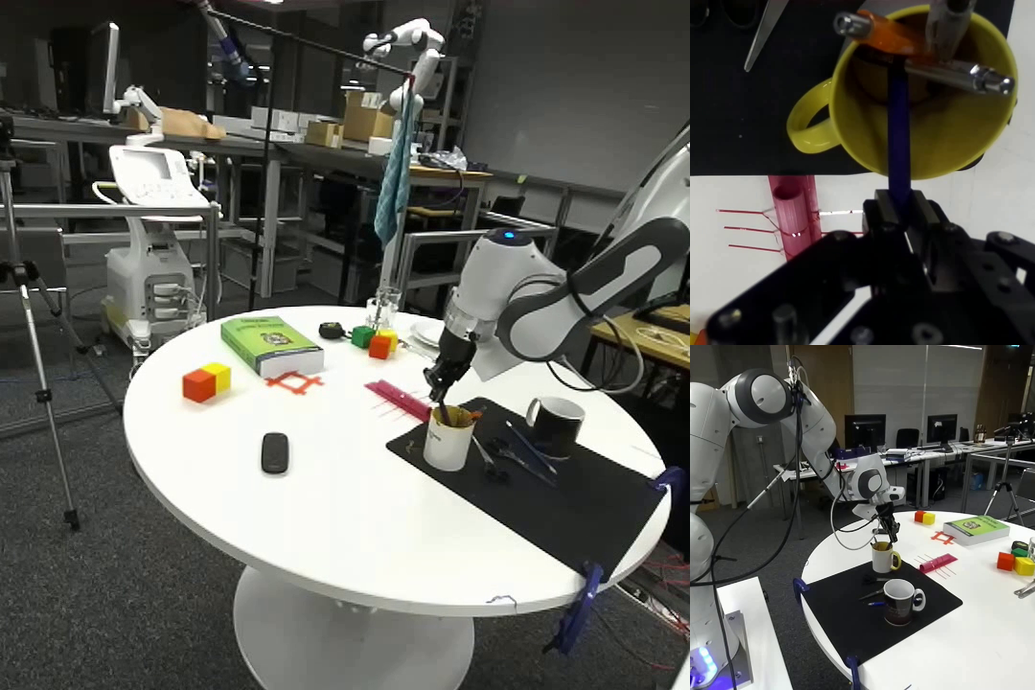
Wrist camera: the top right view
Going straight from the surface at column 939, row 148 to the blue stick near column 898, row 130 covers 0.03 metres.
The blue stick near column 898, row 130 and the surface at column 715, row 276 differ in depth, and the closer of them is the blue stick near column 898, row 130.
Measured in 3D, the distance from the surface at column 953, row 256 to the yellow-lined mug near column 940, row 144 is 0.10 metres.
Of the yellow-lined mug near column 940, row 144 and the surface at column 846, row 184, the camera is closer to the yellow-lined mug near column 940, row 144.
